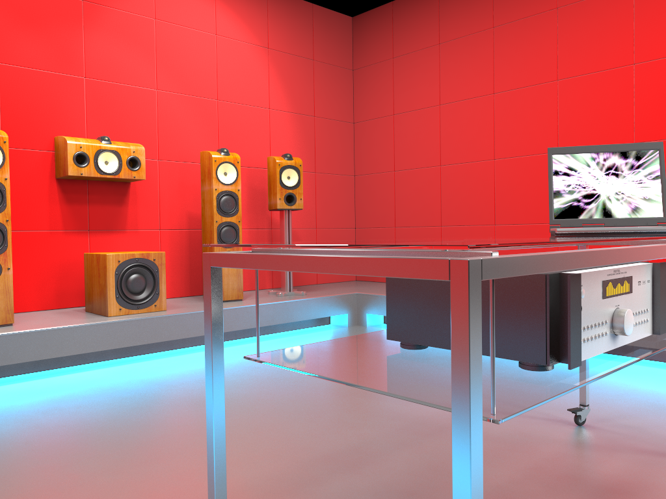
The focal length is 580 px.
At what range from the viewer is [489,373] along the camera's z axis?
0.91 metres

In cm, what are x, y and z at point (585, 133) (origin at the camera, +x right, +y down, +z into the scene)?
(170, -78, 390)

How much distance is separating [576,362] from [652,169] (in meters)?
1.18

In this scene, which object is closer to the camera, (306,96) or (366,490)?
(366,490)

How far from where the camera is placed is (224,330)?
360 centimetres

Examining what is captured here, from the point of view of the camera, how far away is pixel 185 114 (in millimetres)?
4270

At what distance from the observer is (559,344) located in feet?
2.97

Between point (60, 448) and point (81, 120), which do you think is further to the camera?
point (81, 120)

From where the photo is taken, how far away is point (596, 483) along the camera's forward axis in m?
1.60

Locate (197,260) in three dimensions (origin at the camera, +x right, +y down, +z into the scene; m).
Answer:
(-1.02, 0.09, 4.35)

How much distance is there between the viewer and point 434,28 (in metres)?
4.77

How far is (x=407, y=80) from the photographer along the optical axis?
4.99 meters

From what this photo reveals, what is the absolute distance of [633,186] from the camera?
5.86ft

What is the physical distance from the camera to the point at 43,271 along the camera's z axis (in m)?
3.61

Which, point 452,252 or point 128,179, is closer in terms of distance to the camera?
point 452,252

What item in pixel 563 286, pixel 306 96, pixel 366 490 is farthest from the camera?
pixel 306 96

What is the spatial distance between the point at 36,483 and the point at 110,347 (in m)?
1.50

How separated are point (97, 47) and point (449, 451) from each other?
11.2ft

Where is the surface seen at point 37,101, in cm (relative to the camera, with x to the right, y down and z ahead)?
(-183, -92, 357)

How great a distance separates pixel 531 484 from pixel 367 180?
399 cm

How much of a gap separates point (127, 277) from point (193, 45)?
1941 millimetres

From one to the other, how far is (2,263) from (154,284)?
32.0 inches

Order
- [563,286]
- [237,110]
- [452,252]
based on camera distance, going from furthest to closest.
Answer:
[237,110] → [563,286] → [452,252]
